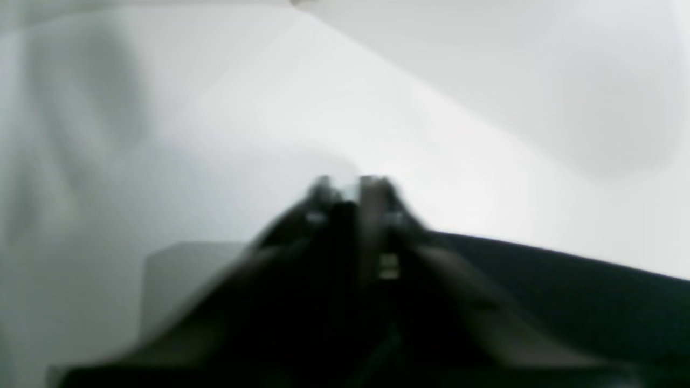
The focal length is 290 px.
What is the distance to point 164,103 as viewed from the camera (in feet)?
0.412

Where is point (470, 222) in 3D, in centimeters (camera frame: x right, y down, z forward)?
(4.6, 1.0, 11.3)

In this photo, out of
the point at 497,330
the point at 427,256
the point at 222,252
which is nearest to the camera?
the point at 497,330

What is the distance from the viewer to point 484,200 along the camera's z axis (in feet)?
0.374

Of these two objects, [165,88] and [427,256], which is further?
[165,88]

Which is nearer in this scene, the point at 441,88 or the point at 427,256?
the point at 427,256

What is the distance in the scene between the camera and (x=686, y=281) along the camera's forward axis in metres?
0.099

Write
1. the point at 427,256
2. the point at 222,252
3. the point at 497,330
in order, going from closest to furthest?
the point at 497,330 < the point at 427,256 < the point at 222,252

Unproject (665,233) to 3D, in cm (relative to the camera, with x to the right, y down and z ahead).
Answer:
(12.0, 1.4, 10.9)

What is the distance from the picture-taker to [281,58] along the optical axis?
0.127 metres

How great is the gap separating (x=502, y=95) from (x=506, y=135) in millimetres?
18

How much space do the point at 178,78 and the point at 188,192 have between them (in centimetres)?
5.2

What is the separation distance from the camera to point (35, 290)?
11.1 centimetres

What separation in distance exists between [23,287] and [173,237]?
60mm

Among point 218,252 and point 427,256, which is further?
point 218,252

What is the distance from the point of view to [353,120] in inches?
4.77

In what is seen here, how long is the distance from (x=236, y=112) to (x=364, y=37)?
64 mm

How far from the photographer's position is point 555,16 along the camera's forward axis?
124 millimetres

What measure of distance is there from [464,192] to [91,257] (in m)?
0.149

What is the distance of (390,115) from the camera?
0.121 m

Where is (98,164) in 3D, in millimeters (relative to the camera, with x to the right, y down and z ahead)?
(-106, -14, 121)

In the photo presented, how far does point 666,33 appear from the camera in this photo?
0.404ft

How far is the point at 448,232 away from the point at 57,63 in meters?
0.188
